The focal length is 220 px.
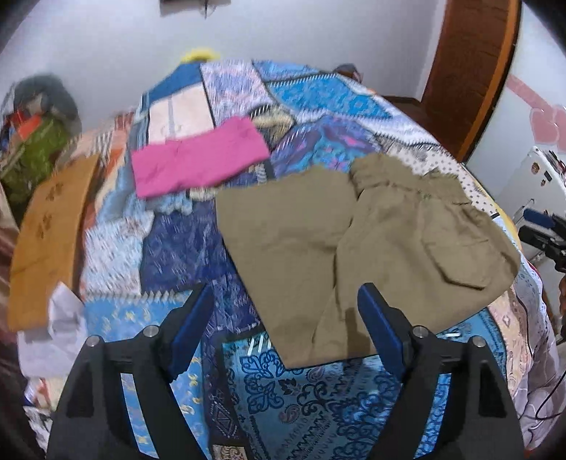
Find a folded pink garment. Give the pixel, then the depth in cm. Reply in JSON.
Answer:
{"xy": [196, 156], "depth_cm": 39.4}

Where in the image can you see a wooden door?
(473, 66)

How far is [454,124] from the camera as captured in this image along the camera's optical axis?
58.02 inches

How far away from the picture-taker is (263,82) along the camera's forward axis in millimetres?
535

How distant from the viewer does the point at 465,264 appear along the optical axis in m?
0.152

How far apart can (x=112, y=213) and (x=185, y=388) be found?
11.14 inches

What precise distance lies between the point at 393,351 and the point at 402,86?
8.142ft

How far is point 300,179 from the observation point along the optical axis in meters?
0.220

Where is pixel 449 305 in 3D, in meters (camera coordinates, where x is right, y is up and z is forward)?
(0.131, -0.060, 0.133)

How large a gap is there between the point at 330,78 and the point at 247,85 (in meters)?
0.246

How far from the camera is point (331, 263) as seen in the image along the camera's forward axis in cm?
17.0

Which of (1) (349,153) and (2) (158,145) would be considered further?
(2) (158,145)

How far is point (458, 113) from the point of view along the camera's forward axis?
4.535 feet

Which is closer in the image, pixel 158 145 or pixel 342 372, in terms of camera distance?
pixel 342 372

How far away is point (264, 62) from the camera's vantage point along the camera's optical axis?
586mm

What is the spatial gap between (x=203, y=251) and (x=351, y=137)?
0.275 metres

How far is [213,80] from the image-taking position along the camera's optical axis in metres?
0.494

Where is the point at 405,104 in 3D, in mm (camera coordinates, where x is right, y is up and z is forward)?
(1265, 1301, 1794)

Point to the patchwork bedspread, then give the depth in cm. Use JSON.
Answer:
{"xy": [302, 401], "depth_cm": 12.4}

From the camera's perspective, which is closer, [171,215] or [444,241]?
[444,241]

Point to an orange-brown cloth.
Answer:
(52, 239)
